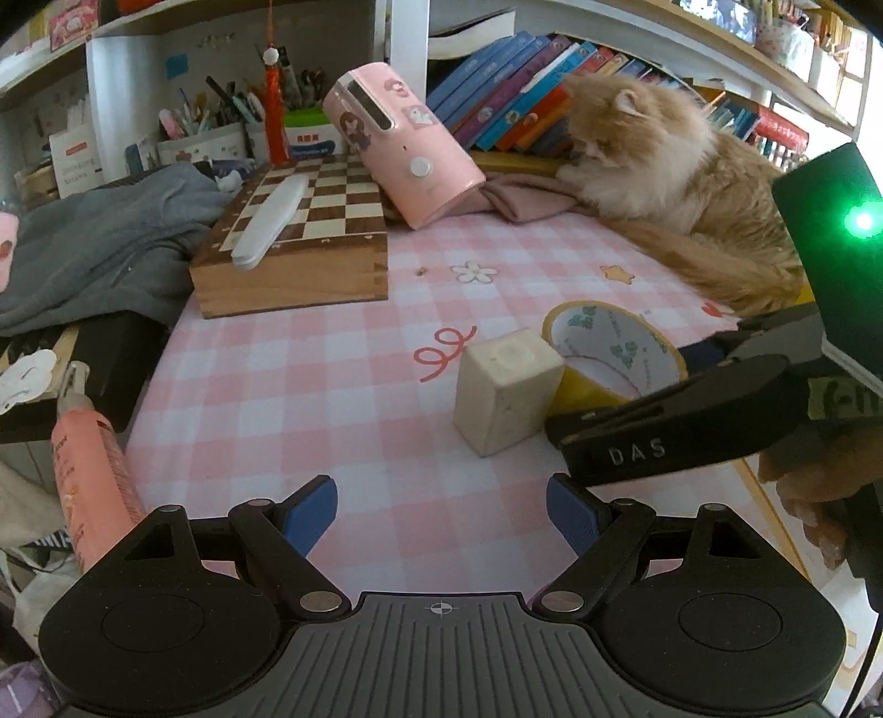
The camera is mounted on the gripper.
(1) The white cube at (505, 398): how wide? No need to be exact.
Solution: Around 6 cm, I'd say.
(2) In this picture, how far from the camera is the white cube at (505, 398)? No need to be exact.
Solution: Estimated at 17 cm.
